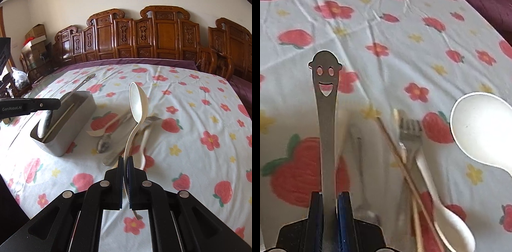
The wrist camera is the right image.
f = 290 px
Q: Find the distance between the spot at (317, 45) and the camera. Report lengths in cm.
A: 38.9 cm
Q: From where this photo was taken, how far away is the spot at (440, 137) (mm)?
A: 345 mm
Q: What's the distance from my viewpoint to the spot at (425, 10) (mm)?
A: 565 mm
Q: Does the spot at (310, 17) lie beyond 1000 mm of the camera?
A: No
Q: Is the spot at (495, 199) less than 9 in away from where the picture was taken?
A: No
